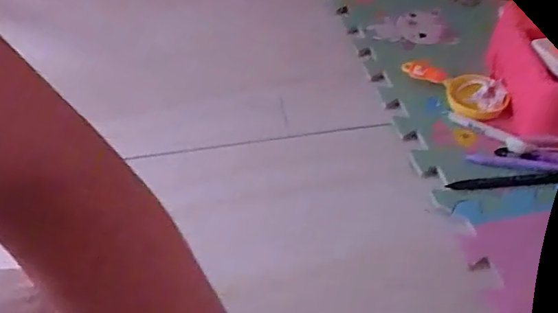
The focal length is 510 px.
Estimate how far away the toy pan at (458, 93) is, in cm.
68.6
